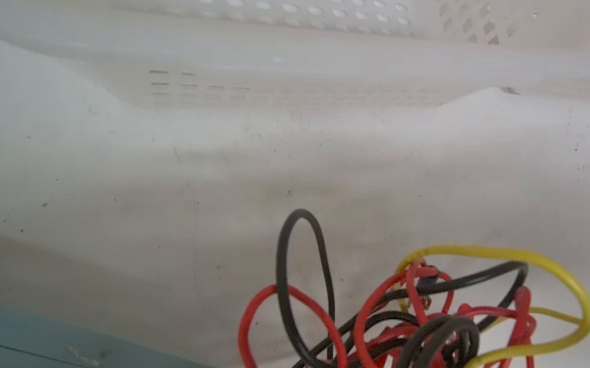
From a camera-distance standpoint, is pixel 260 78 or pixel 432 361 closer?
pixel 432 361

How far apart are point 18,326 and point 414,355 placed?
14.3cm

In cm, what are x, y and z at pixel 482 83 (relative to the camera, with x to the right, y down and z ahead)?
(7.6, -3.8, 15.8)

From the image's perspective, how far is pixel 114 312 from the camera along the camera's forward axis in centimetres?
19.7

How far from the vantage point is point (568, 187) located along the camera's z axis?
286 mm

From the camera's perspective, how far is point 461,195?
0.26 meters

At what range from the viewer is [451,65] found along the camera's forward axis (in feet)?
0.50

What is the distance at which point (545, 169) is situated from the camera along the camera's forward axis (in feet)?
0.94

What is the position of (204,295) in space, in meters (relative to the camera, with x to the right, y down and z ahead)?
(-0.042, 0.052, 0.206)

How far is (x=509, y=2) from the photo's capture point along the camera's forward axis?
9.13 inches

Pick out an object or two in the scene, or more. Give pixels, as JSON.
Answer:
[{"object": "cables", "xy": [402, 367]}]

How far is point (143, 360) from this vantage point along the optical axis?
0.16 meters

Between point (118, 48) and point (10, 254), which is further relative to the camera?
point (10, 254)

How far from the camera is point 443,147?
26.8 cm

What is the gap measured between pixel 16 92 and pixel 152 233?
0.264 feet

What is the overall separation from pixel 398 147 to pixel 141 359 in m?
0.18

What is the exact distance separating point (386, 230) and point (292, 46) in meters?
0.13

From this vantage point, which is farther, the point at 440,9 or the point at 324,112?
the point at 440,9
